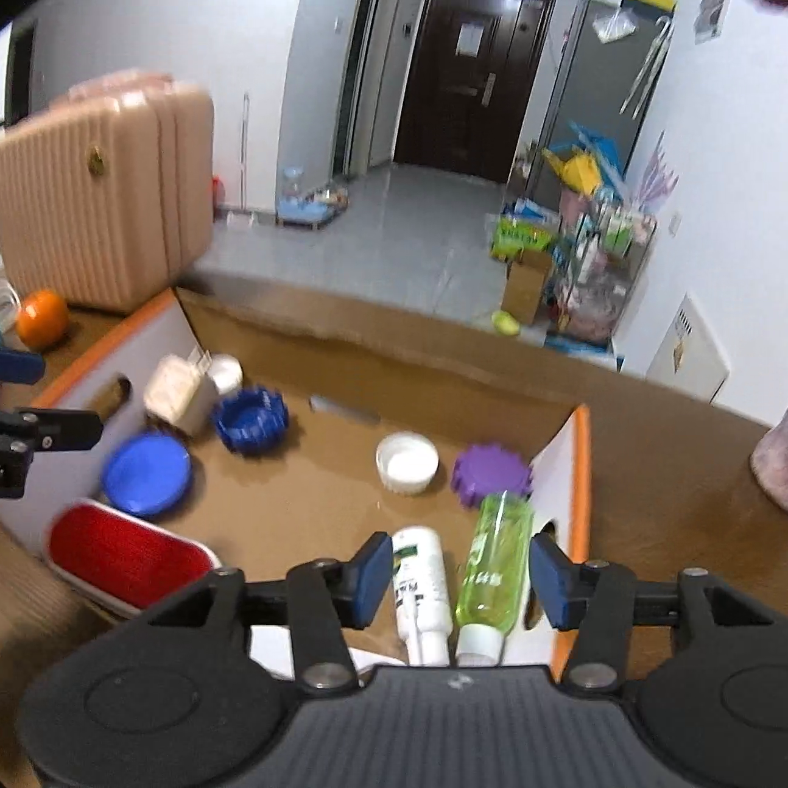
Q: is the cardboard box located at 530,270 down or up from the green bottle in the photo? one word answer
A: up
Q: Compared to the green bottle, is the purple ridged cap located at 486,470 down or up on screen?
A: up
Q: Does the cardboard box located at 530,270 come in narrower than 11 centimetres? Write 1 for yes and 0 for no.
A: 0
Q: To be at the purple ridged cap located at 486,470, must the cardboard box located at 530,270 go farther from the camera or closer to it?
A: closer
